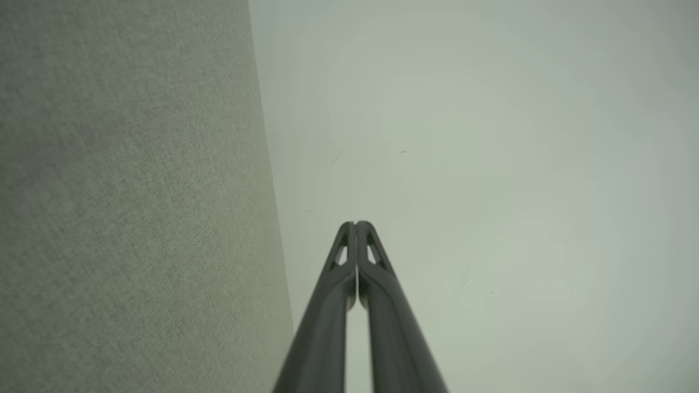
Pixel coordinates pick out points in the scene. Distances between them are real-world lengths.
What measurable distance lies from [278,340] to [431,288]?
626 mm

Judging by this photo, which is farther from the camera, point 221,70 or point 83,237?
point 221,70

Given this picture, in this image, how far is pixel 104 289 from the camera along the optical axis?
0.405 ft

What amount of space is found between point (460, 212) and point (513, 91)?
1.079 feet

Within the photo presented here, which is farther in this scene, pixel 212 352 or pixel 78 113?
pixel 212 352

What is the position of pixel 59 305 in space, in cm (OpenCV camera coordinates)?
(-12.3, 4.1, 10.4)

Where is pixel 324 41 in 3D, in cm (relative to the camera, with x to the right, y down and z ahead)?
(-5.5, -34.8, 54.7)

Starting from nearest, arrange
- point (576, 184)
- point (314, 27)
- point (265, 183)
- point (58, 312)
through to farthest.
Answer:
point (58, 312), point (265, 183), point (314, 27), point (576, 184)

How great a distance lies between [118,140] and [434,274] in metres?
0.873

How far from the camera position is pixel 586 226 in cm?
68.2

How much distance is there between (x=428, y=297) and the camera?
35.69 inches

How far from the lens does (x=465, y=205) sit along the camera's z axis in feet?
2.451

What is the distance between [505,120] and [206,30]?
0.655 metres

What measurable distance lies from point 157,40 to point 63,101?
0.078 metres

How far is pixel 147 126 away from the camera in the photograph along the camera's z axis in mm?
148

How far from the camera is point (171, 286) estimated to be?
168mm

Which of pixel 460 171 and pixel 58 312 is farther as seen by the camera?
pixel 460 171

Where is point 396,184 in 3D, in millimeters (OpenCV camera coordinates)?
(122, -64, 709)

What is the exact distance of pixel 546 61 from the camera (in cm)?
56.9

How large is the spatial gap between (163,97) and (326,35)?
483 millimetres

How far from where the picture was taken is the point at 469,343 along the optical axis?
0.862 m

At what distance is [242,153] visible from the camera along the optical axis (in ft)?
0.910

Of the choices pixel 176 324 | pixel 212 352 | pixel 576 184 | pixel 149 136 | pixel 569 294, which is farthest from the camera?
pixel 569 294
